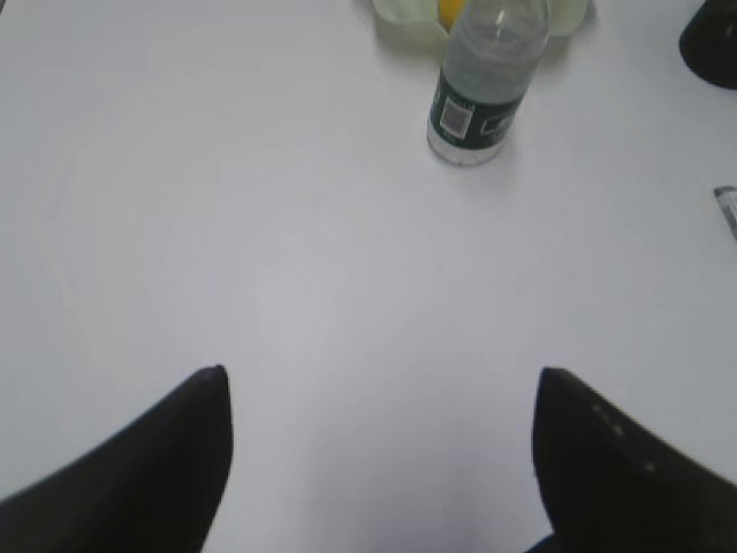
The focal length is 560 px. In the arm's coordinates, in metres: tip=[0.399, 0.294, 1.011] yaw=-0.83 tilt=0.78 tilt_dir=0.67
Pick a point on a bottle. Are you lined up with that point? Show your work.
Bottle: pixel (498, 40)
Going straight down, the gripper lands at: (345, 475)
Error right in the image ≈ 0.076 m
Error up in the image ≈ 0.226 m
Image right, in the arm's axes = (cos(yaw), sin(yaw)) = (cos(-0.83), sin(-0.83)) = (0.675, -0.738)
Image up, in the arm's axes = (-sin(yaw), cos(yaw)) = (0.738, 0.675)
Move = error right × image right + error up × image up = 0.076 × (0.675, -0.738) + 0.226 × (0.738, 0.675) = (0.218, 0.096) m
Target = tip + move = (0.399, 0.294) + (0.218, 0.096) = (0.617, 0.390) m
Distance to move = √(0.218² + 0.096²) = 0.238 m
Lined up (within 0.02 m)? 0.238 ≥ 0.02, so no
